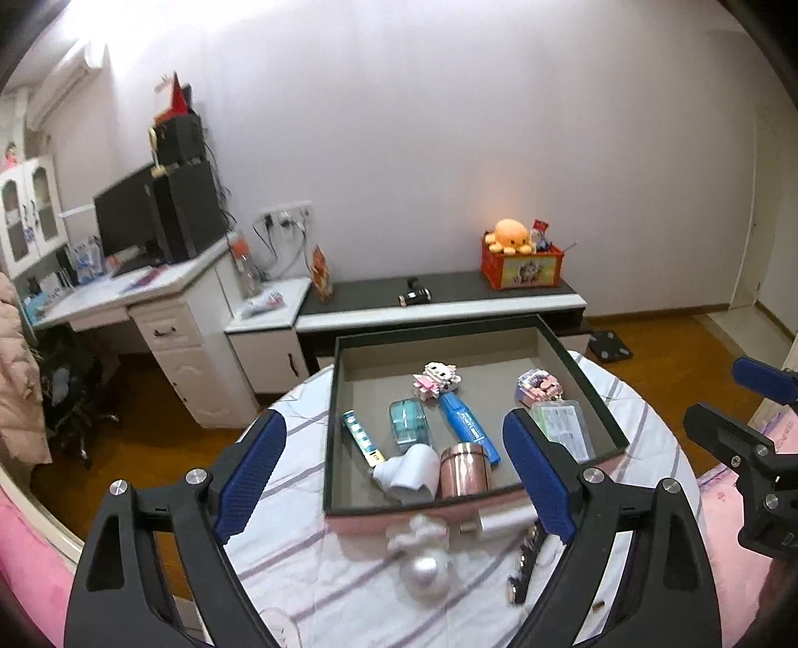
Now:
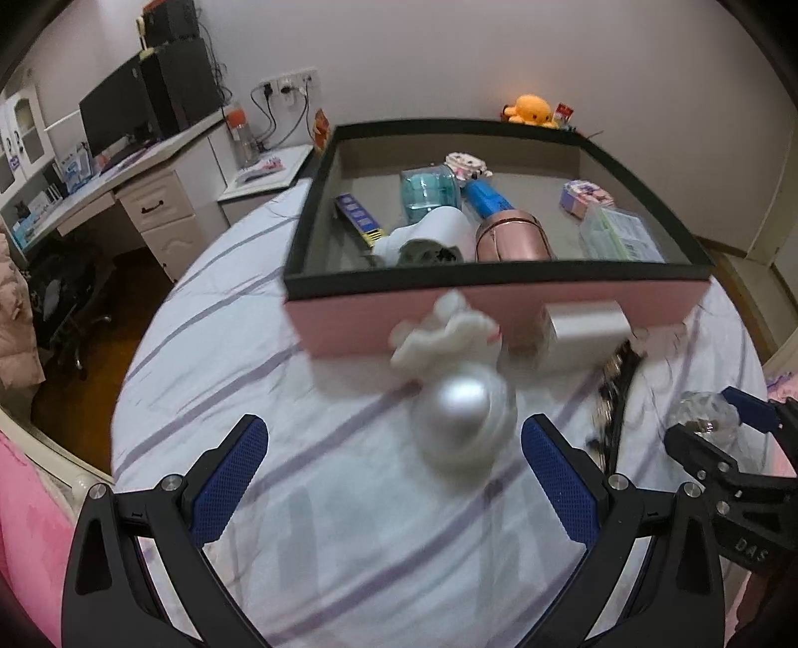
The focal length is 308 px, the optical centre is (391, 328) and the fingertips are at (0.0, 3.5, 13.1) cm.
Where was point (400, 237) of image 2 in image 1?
[389, 470]
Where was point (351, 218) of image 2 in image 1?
[356, 438]
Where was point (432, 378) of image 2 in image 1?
[409, 556]
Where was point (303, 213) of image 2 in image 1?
[327, 451]
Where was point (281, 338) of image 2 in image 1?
[318, 523]
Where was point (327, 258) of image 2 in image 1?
[343, 474]
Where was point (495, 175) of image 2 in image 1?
[463, 375]
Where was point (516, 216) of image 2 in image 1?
[468, 449]
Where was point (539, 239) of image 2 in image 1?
[482, 466]
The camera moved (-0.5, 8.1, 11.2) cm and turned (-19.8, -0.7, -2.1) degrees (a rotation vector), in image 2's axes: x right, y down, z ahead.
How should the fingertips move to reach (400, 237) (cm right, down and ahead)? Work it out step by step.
In image 1: (389, 470)
Lens distortion: too large to triangulate
Depth: about 16.0 cm
Right of the camera: about 0.5 cm
Down from the camera: about -4.9 cm
From the fingertips = (right, down, depth) - fingertips = (0.5, -4.9, 16.0) - (0.0, 3.5, 13.1) = (0.5, -8.4, 2.9) cm
Between the fingers? no
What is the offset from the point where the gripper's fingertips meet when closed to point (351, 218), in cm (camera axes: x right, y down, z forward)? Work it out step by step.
In image 1: (356, 438)
Lens distortion: too large to triangulate
Depth: about 20.7 cm
Right of the camera: about -2.8 cm
Down from the camera: about -7.8 cm
From the fingertips = (right, down, depth) - fingertips = (-2.8, -7.8, 20.7) - (0.0, 3.5, 13.1) = (-2.8, -11.3, 7.6) cm
Between the fingers? no
